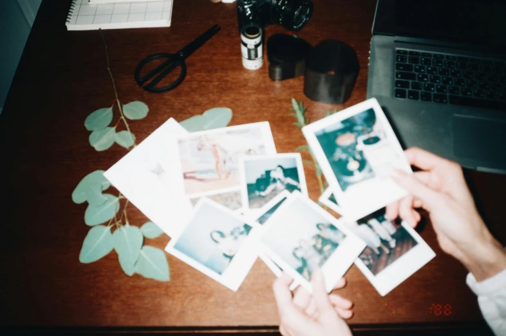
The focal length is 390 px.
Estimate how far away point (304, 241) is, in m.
0.480
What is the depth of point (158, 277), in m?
0.474
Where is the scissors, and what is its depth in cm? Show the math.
Pixel: (170, 64)
Endpoints: (139, 86), (220, 27)
Apparent span = √((220 - 139)² + (86 - 27)²) = 100 px
Real span ≈ 15.0 cm
Distance = focal length · real span / apparent span = 390 · 15.0 / 100 = 58.5 cm
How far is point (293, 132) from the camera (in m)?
0.544
